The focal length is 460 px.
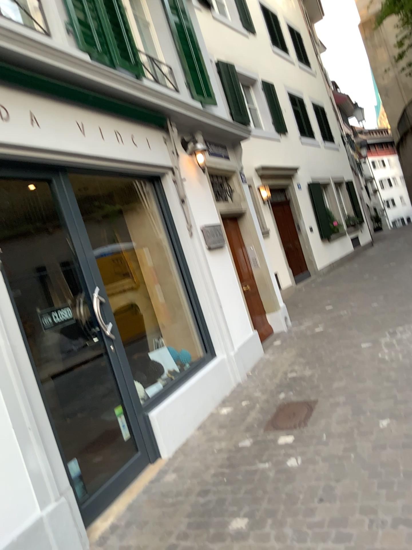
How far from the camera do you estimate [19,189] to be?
434 centimetres

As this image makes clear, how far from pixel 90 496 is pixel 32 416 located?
0.78 m

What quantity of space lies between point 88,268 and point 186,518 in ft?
6.07

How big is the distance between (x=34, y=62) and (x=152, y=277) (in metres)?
2.46

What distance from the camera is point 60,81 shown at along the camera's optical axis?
3354 millimetres

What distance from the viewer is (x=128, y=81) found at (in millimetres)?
4082

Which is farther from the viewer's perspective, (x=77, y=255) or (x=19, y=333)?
(x=77, y=255)

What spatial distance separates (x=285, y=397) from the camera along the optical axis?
4059 mm

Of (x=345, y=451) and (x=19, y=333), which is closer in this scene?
(x=19, y=333)

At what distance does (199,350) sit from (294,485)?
2.34 metres

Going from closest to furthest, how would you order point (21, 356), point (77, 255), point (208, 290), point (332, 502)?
point (332, 502) → point (21, 356) → point (77, 255) → point (208, 290)

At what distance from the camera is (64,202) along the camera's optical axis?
11.2ft

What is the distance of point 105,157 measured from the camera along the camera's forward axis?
3.80 meters

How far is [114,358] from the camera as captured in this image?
3508 millimetres

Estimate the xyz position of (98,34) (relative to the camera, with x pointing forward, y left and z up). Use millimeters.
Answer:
(4238, 1002, 2214)

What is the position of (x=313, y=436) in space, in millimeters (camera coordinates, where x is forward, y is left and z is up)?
(3182, -742, -1131)

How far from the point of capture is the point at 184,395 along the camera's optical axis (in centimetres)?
404

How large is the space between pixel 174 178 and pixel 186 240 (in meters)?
0.67

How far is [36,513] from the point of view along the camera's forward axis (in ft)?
7.88

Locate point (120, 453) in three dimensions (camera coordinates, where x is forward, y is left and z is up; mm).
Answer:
(3408, 646, -1340)

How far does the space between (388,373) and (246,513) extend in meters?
1.95

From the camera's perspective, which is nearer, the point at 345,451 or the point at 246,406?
the point at 345,451

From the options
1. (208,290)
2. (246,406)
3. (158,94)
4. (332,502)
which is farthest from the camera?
(208,290)
